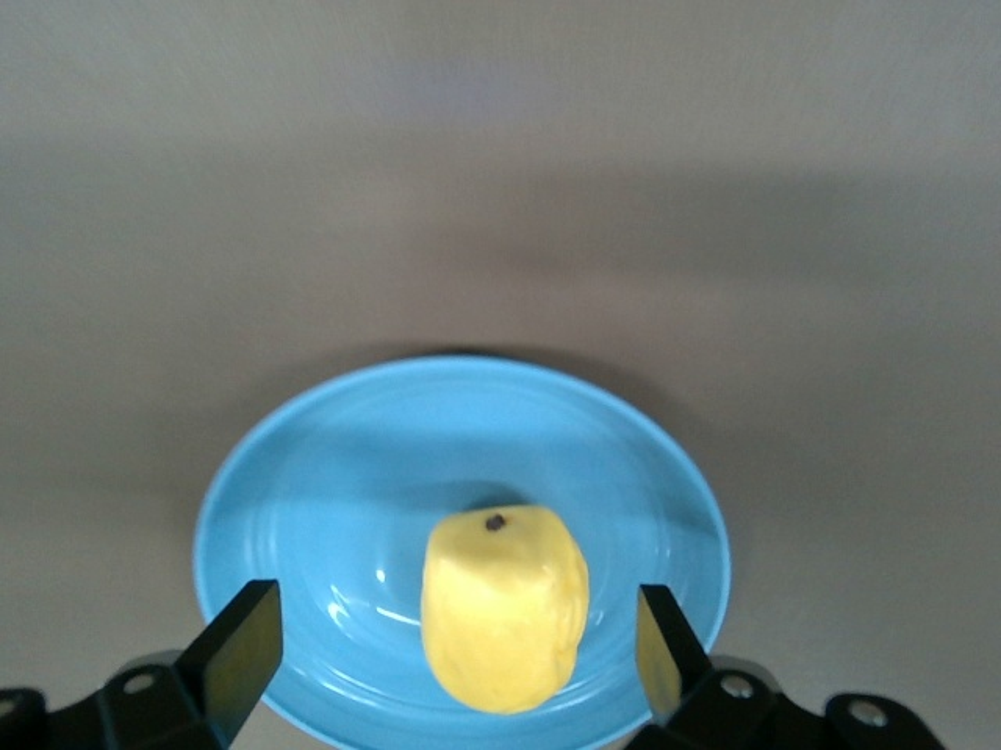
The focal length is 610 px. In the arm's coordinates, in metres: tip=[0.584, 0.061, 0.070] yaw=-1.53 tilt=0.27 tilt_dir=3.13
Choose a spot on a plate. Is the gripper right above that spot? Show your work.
Plate: at (324, 503)
Where the gripper would land: (472, 505)
Error right in the image ≈ -0.057 m
Error up in the image ≈ -0.012 m
Image right, in the arm's axes = (cos(yaw), sin(yaw)) = (cos(-1.53), sin(-1.53)) = (0.041, -0.999)
Image up, in the arm's axes = (-sin(yaw), cos(yaw)) = (0.999, 0.041)
Move = error right * image right + error up * image up = -0.057 * (0.041, -0.999) + (-0.012) * (0.999, 0.041) = (-0.014, 0.056) m
Target = tip + move = (0.584, 0.061) + (-0.014, 0.056) = (0.570, 0.117) m
Distance to move = sqrt((-0.014)^2 + 0.056^2) = 0.058 m
Lined up (within 0.02 m)? 0.058 >= 0.02, so no
